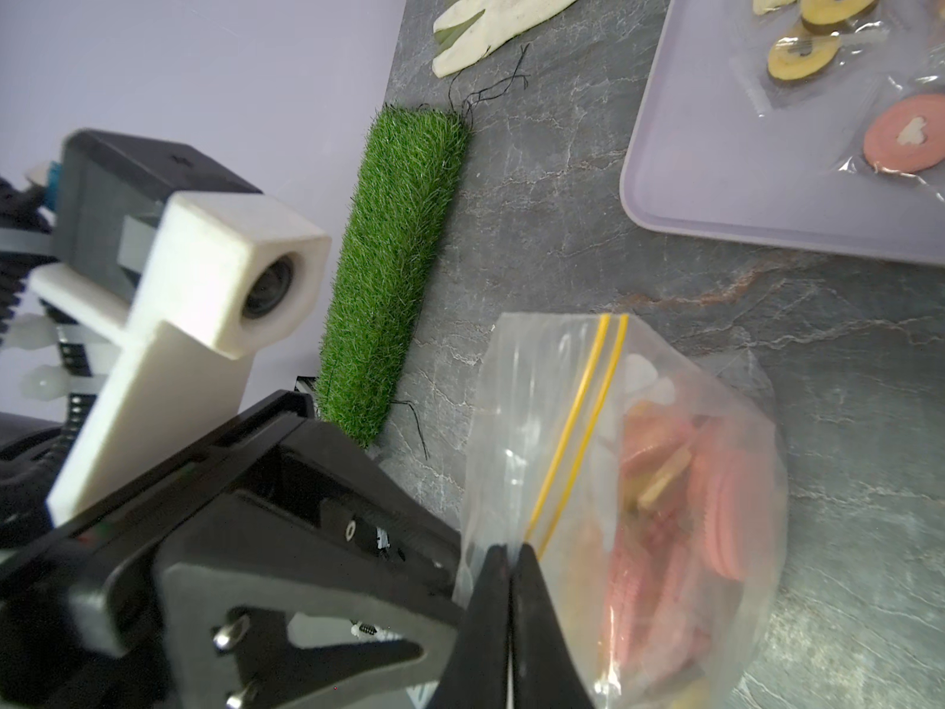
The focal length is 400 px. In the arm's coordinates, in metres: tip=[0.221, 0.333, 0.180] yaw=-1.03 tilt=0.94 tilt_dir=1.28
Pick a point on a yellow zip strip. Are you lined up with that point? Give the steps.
Yellow zip strip: at (531, 525)
Going straight down, the gripper lands at: (719, 487)
Gap right in the picture ≈ 0.009 m, ignoring height (the point only appears left of the landing spot because of the viewpoint)
Gap up in the picture ≈ 0.012 m, ignoring height (the point only appears below the landing spot because of the viewpoint)
Picture right, in the arm's axes = (cos(yaw), sin(yaw)) = (cos(-1.03), sin(-1.03)) = (0.515, -0.857)
Picture up, in the arm's axes = (-sin(yaw), cos(yaw)) = (0.857, 0.515)
Move = gap right × picture right + gap up × picture up = 0.009 × (0.515, -0.857) + 0.012 × (0.857, 0.515) = (0.015, -0.002) m
Goal = tip + move = (0.221, 0.333) + (0.015, -0.002) = (0.236, 0.331) m
Distance to move = √(0.015² + (-0.002)²) = 0.015 m
Lined up (within 0.02 m)? 0.015 < 0.02, so yes
